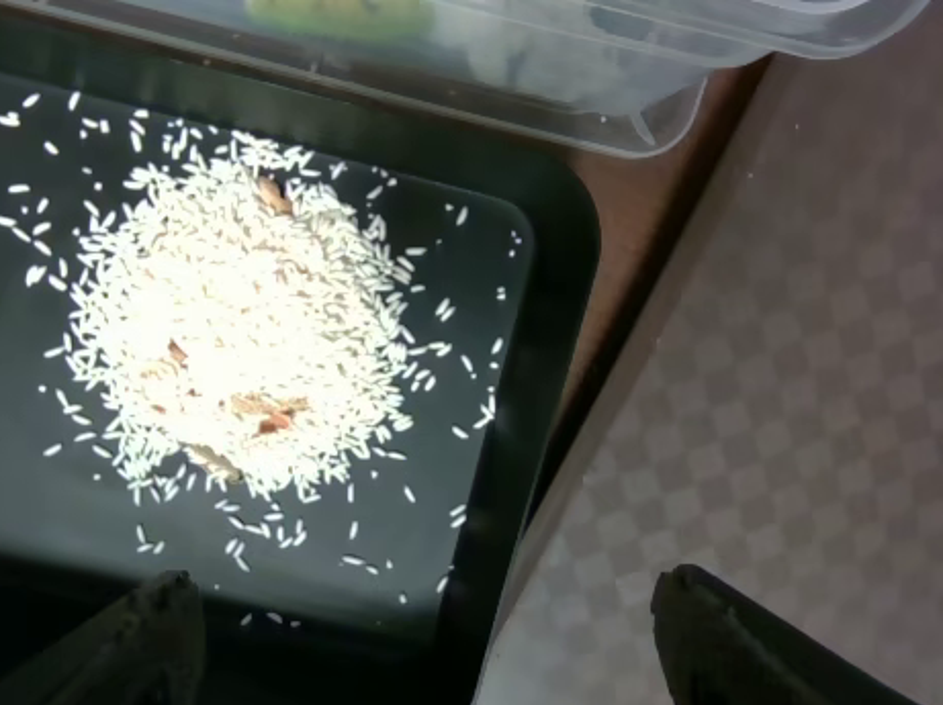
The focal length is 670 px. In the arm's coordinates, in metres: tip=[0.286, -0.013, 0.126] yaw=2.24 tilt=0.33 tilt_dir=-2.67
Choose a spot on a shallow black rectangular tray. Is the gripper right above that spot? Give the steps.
Shallow black rectangular tray: at (371, 673)
Spot straight below the gripper: (396, 415)
Gap right in the picture ≈ -0.009 m
Gap up in the picture ≈ -0.095 m
Picture right, in the arm's axes = (cos(yaw), sin(yaw)) = (cos(2.24), sin(2.24)) = (-0.620, 0.784)
Picture up, in the arm's axes = (-sin(yaw), cos(yaw)) = (-0.784, -0.620)
Move = gap right * picture right + gap up * picture up = -0.009 * (-0.620, 0.784) + (-0.095) * (-0.784, -0.620) = (0.080, 0.052) m
New position = tip + move = (0.286, -0.013) + (0.080, 0.052) = (0.366, 0.039) m
Distance to move = sqrt(0.080^2 + 0.052^2) = 0.095 m
Lined up (within 0.02 m)? 0.095 >= 0.02, so no
